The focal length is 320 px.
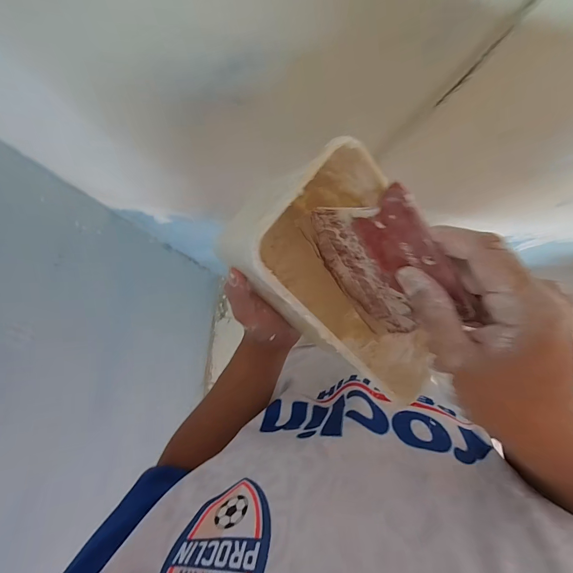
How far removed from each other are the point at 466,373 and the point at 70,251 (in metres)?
0.621

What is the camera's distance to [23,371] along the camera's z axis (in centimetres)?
41.8

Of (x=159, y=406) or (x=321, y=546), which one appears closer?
(x=321, y=546)

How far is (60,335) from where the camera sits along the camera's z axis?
49.3cm

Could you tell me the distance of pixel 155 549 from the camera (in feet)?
0.629

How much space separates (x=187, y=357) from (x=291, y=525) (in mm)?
624

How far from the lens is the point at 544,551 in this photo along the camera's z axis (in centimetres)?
17.1

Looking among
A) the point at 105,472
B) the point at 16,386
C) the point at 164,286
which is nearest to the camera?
the point at 16,386

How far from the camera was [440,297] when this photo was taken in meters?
0.191

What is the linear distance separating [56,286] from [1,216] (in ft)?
0.408

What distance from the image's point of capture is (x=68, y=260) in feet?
1.796

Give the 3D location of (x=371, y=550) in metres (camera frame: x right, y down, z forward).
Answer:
(0.044, 0.137, 0.164)

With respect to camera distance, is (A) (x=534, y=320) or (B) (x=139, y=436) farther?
(B) (x=139, y=436)

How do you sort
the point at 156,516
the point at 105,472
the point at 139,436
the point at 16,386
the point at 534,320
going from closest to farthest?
the point at 534,320
the point at 156,516
the point at 16,386
the point at 105,472
the point at 139,436

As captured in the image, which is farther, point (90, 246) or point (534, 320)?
point (90, 246)

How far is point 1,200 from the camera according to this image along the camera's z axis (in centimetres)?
43.8

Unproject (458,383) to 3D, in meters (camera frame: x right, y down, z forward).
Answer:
(0.098, 0.055, 0.181)

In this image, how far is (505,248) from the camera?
0.530 ft

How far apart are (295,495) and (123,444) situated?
0.530m

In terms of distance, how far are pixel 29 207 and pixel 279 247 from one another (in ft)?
1.385

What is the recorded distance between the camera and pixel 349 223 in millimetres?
219

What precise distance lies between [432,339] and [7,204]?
22.16 inches

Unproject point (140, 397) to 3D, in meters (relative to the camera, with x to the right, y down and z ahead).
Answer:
(-0.293, 0.223, 0.637)
